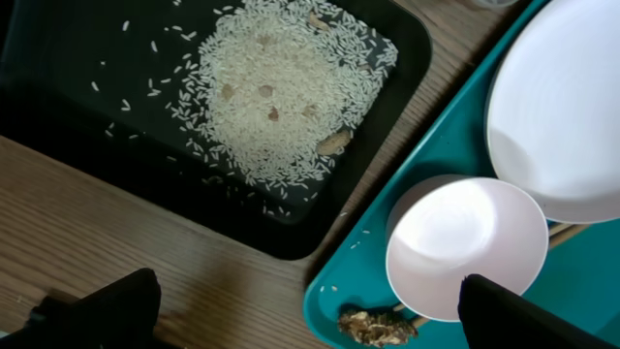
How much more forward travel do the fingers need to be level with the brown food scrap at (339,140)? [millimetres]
157 mm more.

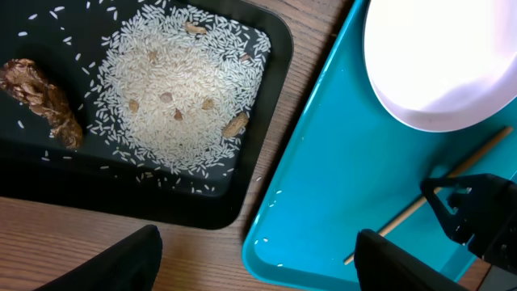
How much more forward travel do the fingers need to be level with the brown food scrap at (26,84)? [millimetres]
118 mm more.

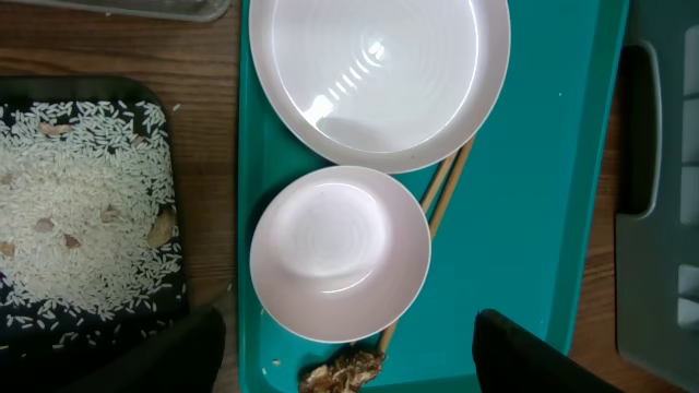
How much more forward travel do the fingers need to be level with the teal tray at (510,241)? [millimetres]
195 mm more.

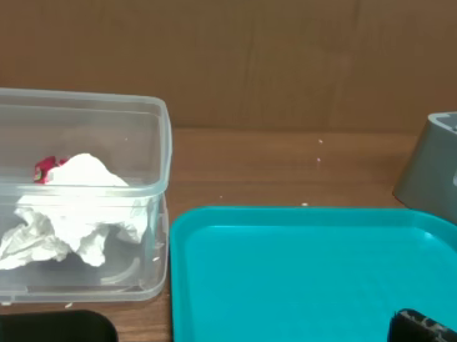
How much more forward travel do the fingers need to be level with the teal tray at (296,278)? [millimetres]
207 mm more.

